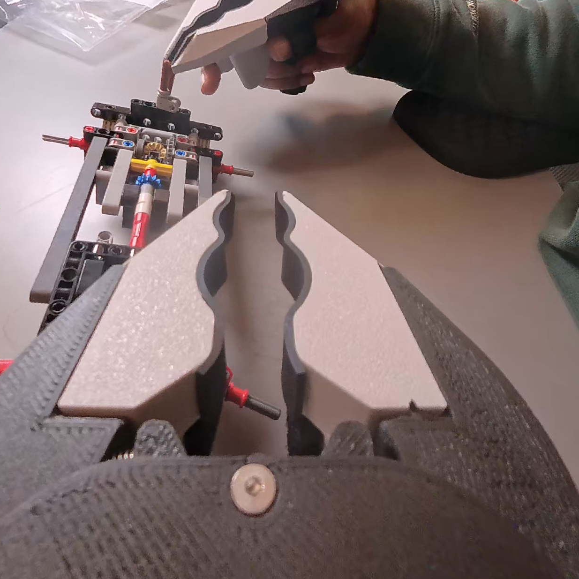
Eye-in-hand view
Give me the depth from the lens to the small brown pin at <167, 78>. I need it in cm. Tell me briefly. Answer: Estimated at 21.5 cm.
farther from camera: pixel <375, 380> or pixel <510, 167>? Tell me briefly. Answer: Pixel <510, 167> is the more distant one.
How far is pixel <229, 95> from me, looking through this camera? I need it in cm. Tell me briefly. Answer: Looks like 34.0 cm.
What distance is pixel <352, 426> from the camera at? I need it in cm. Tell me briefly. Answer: Approximately 6.6 cm.
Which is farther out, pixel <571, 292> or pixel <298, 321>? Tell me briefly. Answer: It's pixel <571, 292>.
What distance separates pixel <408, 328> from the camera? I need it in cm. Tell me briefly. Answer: Somewhere near 8.4 cm.
